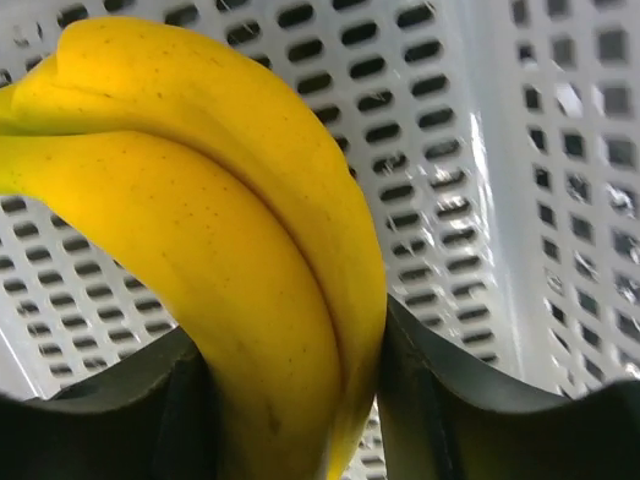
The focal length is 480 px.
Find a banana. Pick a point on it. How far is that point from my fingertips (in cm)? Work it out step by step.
Where the fingertips would meet: at (301, 302), depth: about 14.9 cm
Banana: at (184, 225), depth: about 9.0 cm
Forward = object depth - fingertip depth = 9.0 - 14.9 = -5.9 cm
Right of the fingertips: about -2.1 cm
Down from the fingertips: about -2.2 cm
Straight-line distance = sqrt(forward^2 + right^2 + down^2) = sqrt((-5.9)^2 + (-2.1)^2 + (-2.2)^2) = 6.6 cm
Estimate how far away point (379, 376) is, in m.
0.12
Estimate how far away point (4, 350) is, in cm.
18.3
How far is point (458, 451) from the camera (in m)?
0.06
